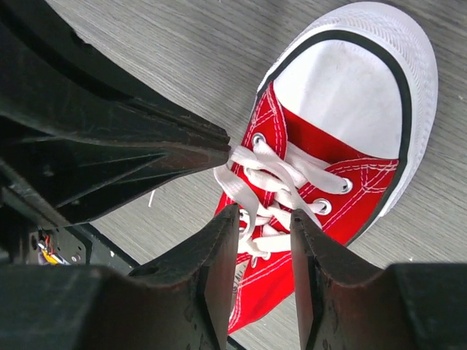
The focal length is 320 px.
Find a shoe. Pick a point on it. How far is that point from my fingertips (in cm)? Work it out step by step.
Where the fingertips would meet: pixel (262, 211), depth ≈ 14.9 cm
Shoe: pixel (325, 160), depth ≈ 15.5 cm
Ahead = object depth - fingertip depth = 15.5 - 14.9 = 0.6 cm
Right of the fingertips ≈ 3.0 cm
Down from the fingertips ≈ -2.4 cm
Straight-line distance = √(ahead² + right² + down²) = √(0.6² + 3.0² + (-2.4)²) = 3.9 cm
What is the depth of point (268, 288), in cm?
19.3
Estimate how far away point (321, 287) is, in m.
0.06
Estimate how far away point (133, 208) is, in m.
0.32
